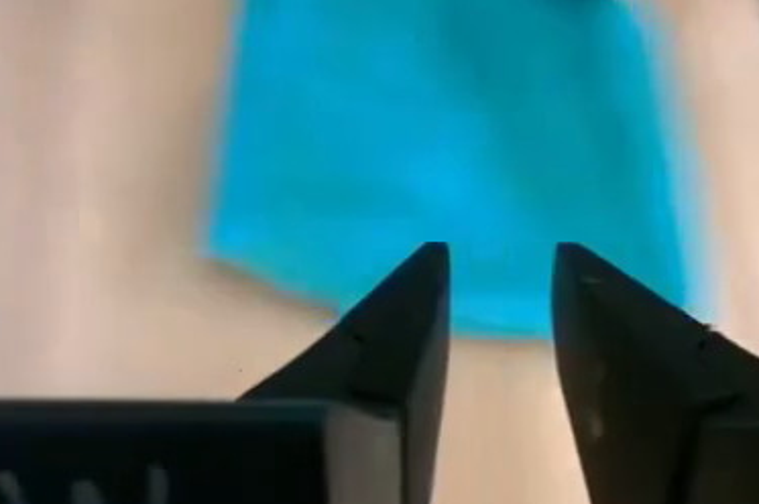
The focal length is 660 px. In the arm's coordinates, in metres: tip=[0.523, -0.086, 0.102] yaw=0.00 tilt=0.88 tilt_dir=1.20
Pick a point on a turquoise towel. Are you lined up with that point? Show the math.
Turquoise towel: pixel (448, 114)
Going straight down, the gripper lands at: (340, 362)
Offset right in the picture ≈ 0.034 m
Offset up in the picture ≈ 0.089 m
Picture right, in the arm's axes = (cos(yaw), sin(yaw)) = (cos(0.00), sin(0.00)) = (1.000, 0.000)
Picture up, in the arm's axes = (-sin(yaw), cos(yaw)) = (0.000, 1.000)
Move = offset right * picture right + offset up * picture up = 0.034 * (1.000, 0.000) + 0.089 * (0.000, 1.000) = (0.034, 0.089) m
Target = tip + move = (0.523, -0.086) + (0.034, 0.089) = (0.557, 0.003) m
Length of the move = sqrt(0.034^2 + 0.089^2) = 0.095 m
Lined up (within 0.02 m)? 0.095 >= 0.02, so no
